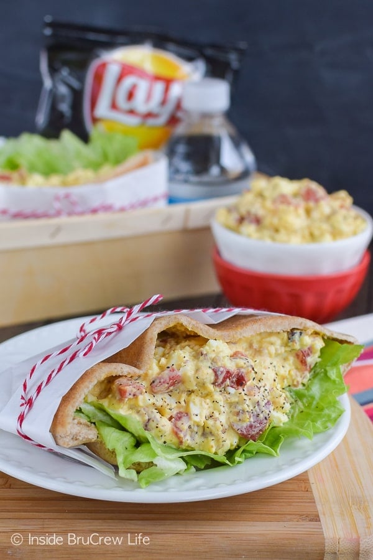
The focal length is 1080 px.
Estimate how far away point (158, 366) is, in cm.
48.0
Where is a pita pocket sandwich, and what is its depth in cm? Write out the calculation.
Pixel: (207, 394)
Edge pixels: (50, 429), (361, 349)
Apparent span = sqrt((361 - 50)^2 + (429 - 349)^2) = 321 px
True span: about 14.3 cm
Distance from the camera = focal length * true span / apparent span = 1080 * 14.3 / 321 = 48.1 cm
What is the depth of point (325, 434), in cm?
49.7
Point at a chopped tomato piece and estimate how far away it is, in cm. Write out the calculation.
Pixel: (250, 429)
Edge pixels: (234, 429), (266, 426)
Apparent span = sqrt((266 - 234)^2 + (429 - 426)^2) = 32 px
True span: about 1.5 cm
Distance from the camera = focal length * true span / apparent span = 1080 * 1.5 / 32 = 50.6 cm
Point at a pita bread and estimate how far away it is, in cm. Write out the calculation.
Pixel: (142, 359)
Edge pixels: (55, 414), (306, 319)
Apparent span = sqrt((306 - 55)^2 + (414 - 319)^2) = 268 px
True span: about 11.8 cm
Distance from the camera = focal length * true span / apparent span = 1080 * 11.8 / 268 = 47.6 cm
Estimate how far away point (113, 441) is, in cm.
46.3
